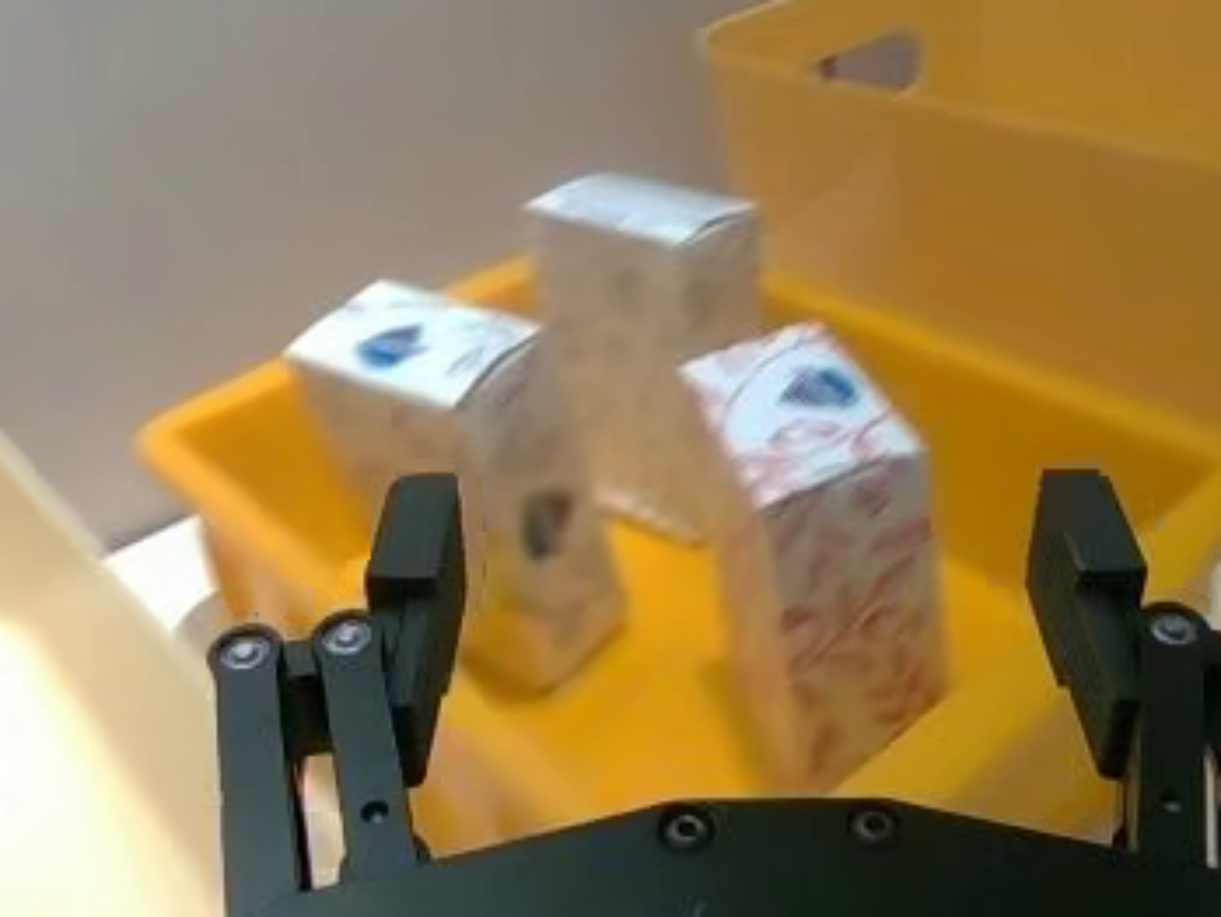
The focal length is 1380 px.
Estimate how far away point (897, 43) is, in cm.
64.0
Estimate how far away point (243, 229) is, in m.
0.459
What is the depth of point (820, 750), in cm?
29.1
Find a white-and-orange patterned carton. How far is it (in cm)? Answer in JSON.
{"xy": [421, 383], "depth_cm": 31.8}
